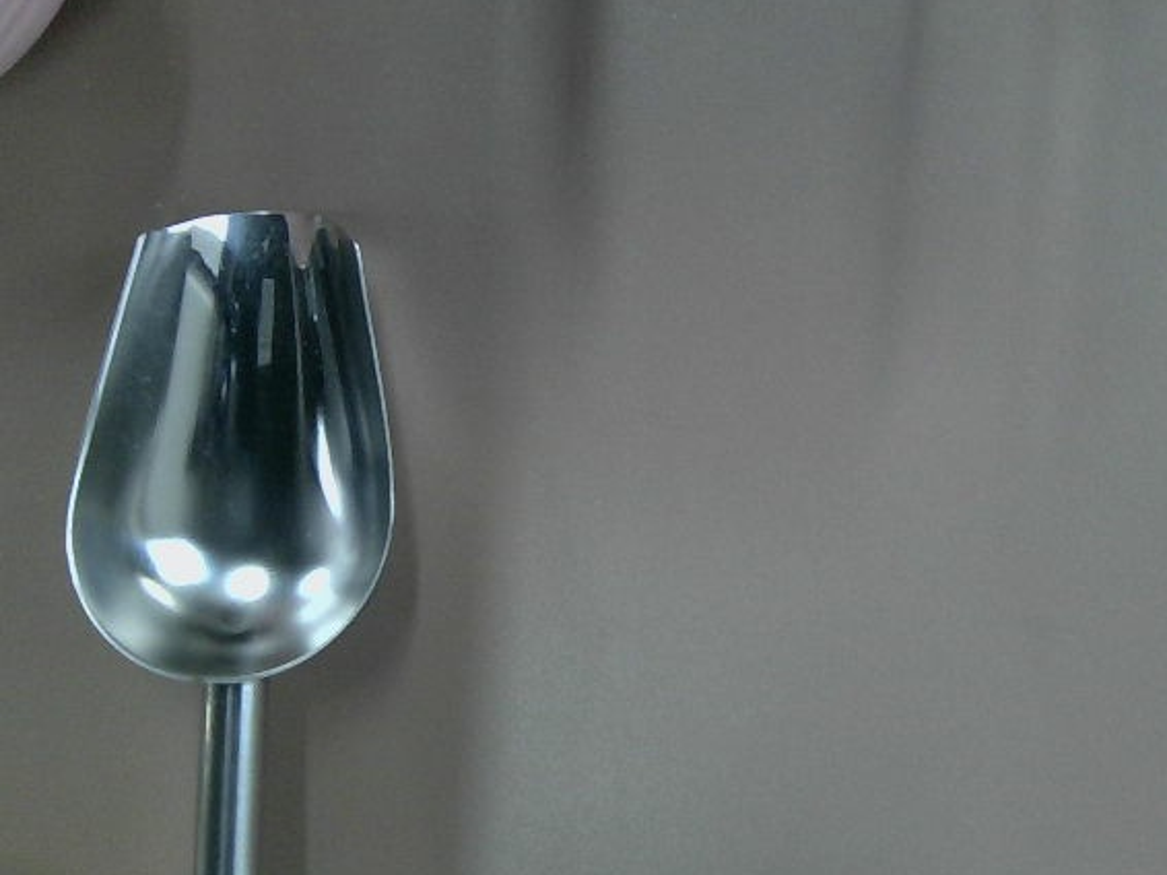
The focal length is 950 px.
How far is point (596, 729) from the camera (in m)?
0.337
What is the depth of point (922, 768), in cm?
34.0
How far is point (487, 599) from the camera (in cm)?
33.3
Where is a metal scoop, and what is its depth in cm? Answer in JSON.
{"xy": [231, 508], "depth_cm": 29.7}
